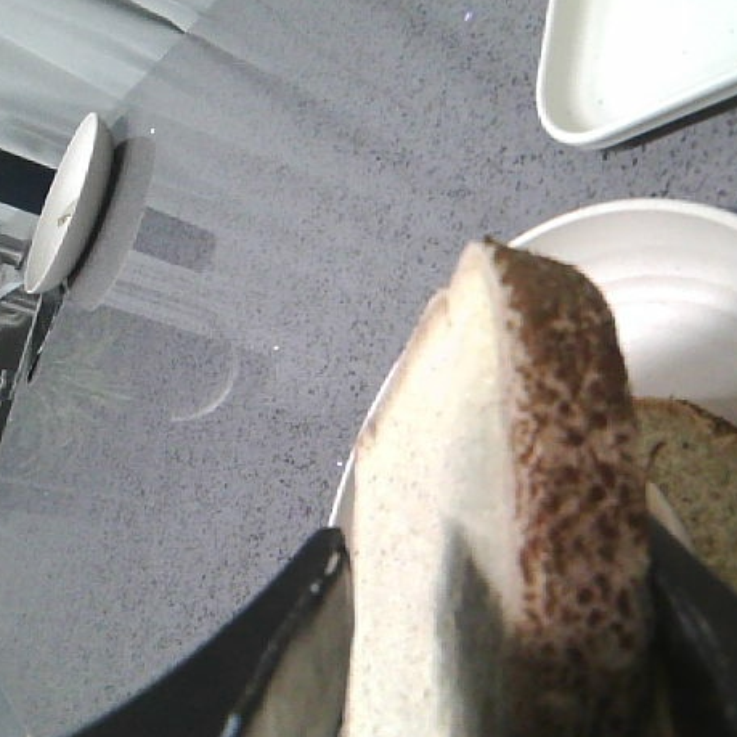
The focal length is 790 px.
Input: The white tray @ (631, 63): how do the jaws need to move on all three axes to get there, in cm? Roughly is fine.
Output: The move is 5 centimetres to the right, 7 centimetres up and 18 centimetres forward.
